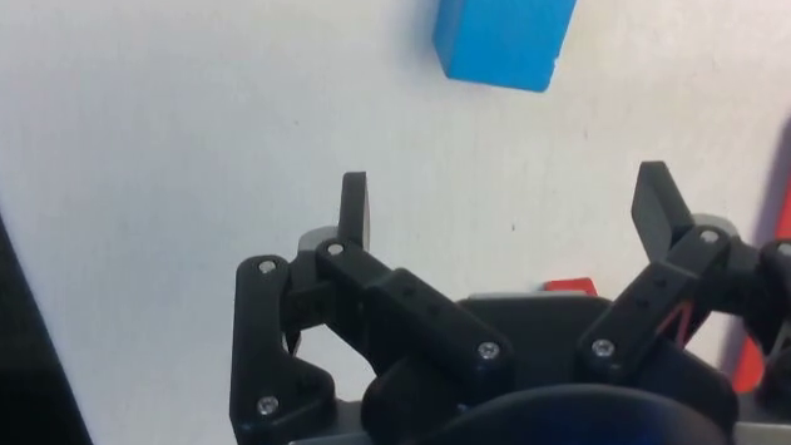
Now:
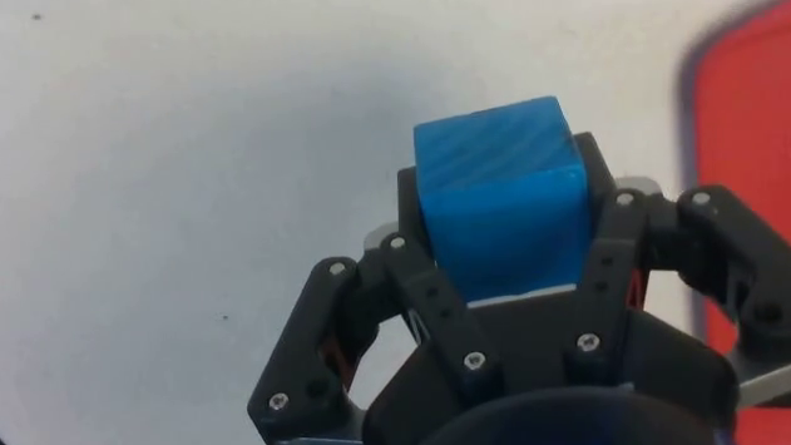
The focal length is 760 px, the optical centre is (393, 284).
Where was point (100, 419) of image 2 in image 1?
[170, 355]
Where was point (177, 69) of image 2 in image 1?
[383, 35]
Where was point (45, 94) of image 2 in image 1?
[255, 31]
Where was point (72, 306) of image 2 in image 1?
[191, 237]
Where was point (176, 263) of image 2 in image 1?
[306, 214]
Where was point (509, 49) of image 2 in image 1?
[664, 80]
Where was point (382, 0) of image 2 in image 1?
[579, 15]
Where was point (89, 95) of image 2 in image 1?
[295, 42]
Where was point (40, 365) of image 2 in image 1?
[135, 291]
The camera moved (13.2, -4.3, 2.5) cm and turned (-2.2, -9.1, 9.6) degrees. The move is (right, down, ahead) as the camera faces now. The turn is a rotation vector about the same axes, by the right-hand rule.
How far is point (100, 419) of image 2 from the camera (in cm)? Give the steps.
Match in image 1: (170, 355)
Lens distortion: small
With the camera's turn undone = (170, 355) rotated by (2.2, 9.1, -9.6) degrees = (308, 349)
Shift in x = 308 - 100 = 208 px
Pixels from centre = 308 - 393 = -85 px
Depth = (focal length * move right - pixels from centre * move ahead) / shift = (760 * 13.2 - (-85) * 2.5) / 208 = (10032 - (-212.5)) / 208 = 10244.5 / 208 = 49.3 cm
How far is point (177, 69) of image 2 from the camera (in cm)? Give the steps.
Match in image 1: (383, 35)
Lens distortion: small
With the camera's turn undone = (383, 35) rotated by (2.2, 9.1, -9.6) degrees = (460, -4)
Shift in x = 460 - 177 = 283 px
Pixels from centre = 460 - 393 = 67 px
Depth = (focal length * move right - pixels from centre * move ahead) / shift = (760 * 13.2 - 67 * 2.5) / 283 = (10032 - 167.5) / 283 = 9864.5 / 283 = 34.9 cm
